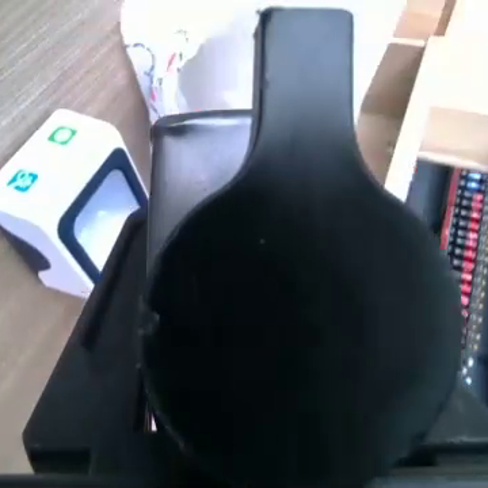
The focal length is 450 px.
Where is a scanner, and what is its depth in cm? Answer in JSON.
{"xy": [75, 197], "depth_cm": 29.1}
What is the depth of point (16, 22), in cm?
28.1
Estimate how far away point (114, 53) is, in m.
0.38
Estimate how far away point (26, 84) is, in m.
0.30
